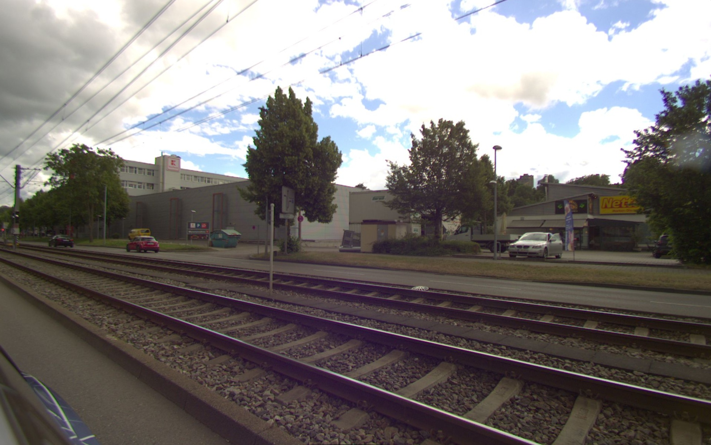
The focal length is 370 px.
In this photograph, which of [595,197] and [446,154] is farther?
[595,197]

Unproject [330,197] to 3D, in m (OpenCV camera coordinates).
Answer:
(-1.46, -1.68, 27.16)

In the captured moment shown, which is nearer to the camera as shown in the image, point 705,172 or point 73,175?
point 705,172

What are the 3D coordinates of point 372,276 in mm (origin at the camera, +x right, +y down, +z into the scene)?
(926, 2193, 14986)

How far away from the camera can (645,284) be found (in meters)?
11.9

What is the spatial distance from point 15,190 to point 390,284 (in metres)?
38.1

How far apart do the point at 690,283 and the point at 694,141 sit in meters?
8.51

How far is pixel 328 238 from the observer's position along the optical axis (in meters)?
57.8

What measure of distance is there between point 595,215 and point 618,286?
3480cm

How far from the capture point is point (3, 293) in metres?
9.58

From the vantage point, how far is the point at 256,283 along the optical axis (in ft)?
33.1

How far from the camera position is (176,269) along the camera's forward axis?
1643 centimetres

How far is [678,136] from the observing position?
15115mm

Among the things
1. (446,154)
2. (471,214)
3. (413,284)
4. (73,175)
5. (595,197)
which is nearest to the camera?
(413,284)

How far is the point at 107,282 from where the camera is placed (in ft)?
38.1

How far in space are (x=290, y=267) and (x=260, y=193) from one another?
9197 mm

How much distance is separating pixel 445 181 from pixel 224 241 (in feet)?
95.3

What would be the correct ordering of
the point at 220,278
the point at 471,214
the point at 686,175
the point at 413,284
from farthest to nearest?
the point at 471,214
the point at 686,175
the point at 220,278
the point at 413,284

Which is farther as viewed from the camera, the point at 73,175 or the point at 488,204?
the point at 73,175

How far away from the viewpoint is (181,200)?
68.4 metres

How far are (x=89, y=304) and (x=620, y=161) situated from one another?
21.5 meters

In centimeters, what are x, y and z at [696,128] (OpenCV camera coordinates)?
(1411, -367, 1506)

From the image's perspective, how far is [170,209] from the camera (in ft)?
230
